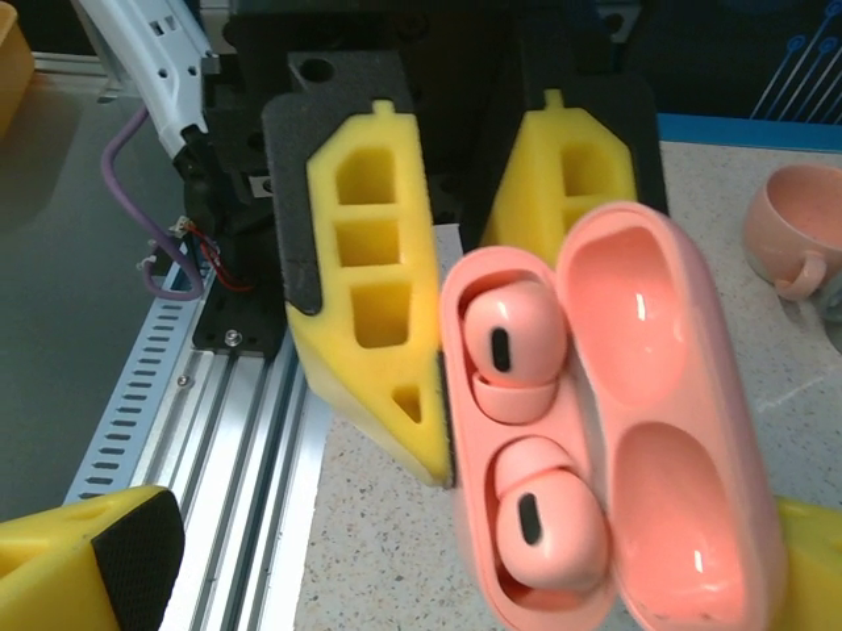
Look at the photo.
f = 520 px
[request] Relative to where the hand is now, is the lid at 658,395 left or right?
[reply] right
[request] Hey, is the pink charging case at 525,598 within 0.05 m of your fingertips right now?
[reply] yes
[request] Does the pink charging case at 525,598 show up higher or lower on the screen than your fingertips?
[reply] lower
